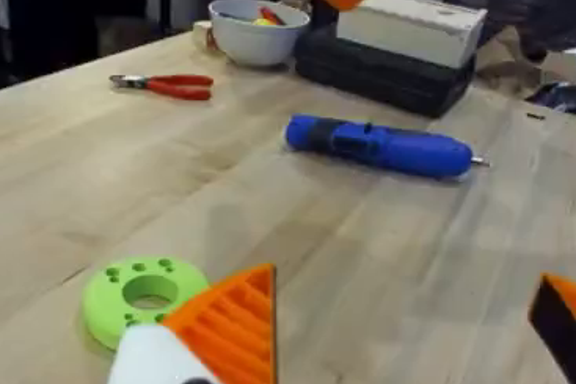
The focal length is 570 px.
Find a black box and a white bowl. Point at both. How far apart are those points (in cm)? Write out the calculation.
Black box: pixel (379, 72), depth ≈ 78.8 cm
White bowl: pixel (253, 30), depth ≈ 80.1 cm
Offset across the image ≈ 18.5 cm
Depth offset = 80.1 - 78.8 = 1.3 cm
Total distance = √(offset across the image² + depth offset²) = √(18.5² + 1.3²) = 18.5 cm
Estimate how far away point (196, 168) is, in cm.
59.1
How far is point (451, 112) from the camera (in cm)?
81.8
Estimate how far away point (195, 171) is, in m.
0.58
